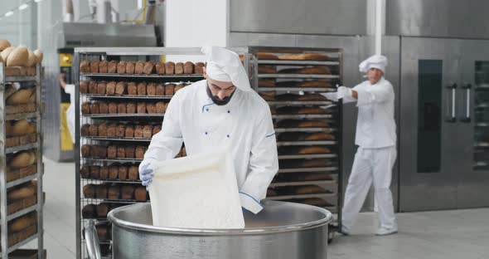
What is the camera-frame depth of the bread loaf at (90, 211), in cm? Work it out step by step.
Edges: (89, 204), (89, 218)
True size parallel to the image plane ≈ 10.3 cm
Size in pixels = 218 − 204 = 14 px
Focal length ≈ 720 px
Distance = focal length × true size ÷ size in pixels = 720 × 10.3 ÷ 14 = 529.7 cm
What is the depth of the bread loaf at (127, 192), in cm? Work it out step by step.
Edges: (127, 185), (127, 199)
True size parallel to the image plane ≈ 9.8 cm
Size in pixels = 199 − 185 = 14 px
Distance = focal length × true size ÷ size in pixels = 720 × 9.8 ÷ 14 = 504.0 cm
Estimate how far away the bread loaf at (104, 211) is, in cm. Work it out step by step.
Edges: (103, 202), (103, 217)
True size parallel to the image plane ≈ 10.6 cm
Size in pixels = 217 − 202 = 15 px
Distance = focal length × true size ÷ size in pixels = 720 × 10.6 ÷ 15 = 508.8 cm
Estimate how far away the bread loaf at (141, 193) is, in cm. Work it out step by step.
Edges: (140, 186), (140, 201)
True size parallel to the image plane ≈ 10.1 cm
Size in pixels = 201 − 186 = 15 px
Distance = focal length × true size ÷ size in pixels = 720 × 10.1 ÷ 15 = 484.8 cm
